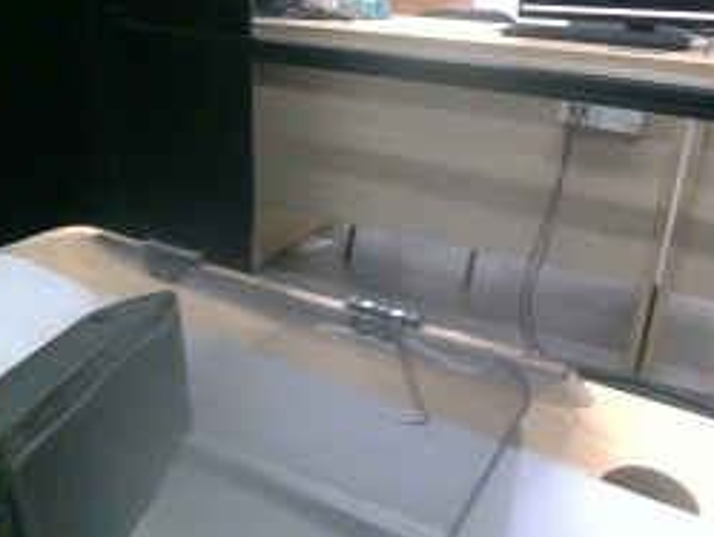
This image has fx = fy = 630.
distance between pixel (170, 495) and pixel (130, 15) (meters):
1.32
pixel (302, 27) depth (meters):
1.43
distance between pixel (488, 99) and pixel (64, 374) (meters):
1.37
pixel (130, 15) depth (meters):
1.38
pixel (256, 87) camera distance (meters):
1.67
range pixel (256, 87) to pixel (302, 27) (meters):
0.29
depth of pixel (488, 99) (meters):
1.34
